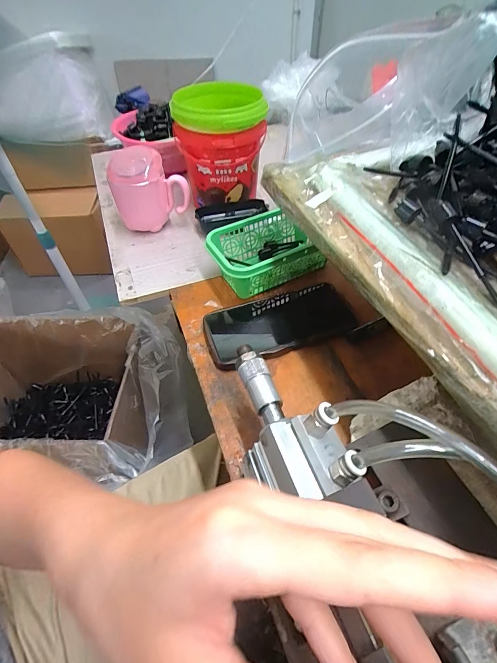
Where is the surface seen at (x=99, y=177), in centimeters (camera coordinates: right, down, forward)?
(-29.1, -30.2, 65.8)

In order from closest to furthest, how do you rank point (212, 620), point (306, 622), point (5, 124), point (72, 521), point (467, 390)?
point (212, 620) → point (306, 622) → point (72, 521) → point (467, 390) → point (5, 124)

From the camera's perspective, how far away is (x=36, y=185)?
1473 millimetres

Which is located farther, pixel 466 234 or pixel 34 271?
pixel 34 271

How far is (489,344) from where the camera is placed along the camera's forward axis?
0.576 feet

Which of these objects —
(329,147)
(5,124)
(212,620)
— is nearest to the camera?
(212,620)

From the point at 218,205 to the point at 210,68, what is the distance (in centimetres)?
99.1

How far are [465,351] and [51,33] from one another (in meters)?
1.751

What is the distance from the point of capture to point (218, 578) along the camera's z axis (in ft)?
0.317

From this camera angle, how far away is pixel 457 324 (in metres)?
0.190

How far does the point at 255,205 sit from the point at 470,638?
20.63 inches

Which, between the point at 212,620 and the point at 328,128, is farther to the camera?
the point at 328,128

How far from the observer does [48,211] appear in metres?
1.388

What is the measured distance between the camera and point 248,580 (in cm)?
9.5

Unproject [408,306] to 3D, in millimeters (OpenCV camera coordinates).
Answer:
(101, -15, 211)

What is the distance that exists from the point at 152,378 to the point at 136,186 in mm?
334

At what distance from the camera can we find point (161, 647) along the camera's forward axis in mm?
99

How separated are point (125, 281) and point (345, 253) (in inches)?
12.13

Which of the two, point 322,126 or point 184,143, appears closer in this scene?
point 184,143

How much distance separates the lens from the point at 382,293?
0.744ft

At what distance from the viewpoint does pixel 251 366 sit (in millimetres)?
267

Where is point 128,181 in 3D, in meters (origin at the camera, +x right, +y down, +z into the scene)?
(-0.164, -0.206, 0.460)

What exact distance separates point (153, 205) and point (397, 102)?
0.331m
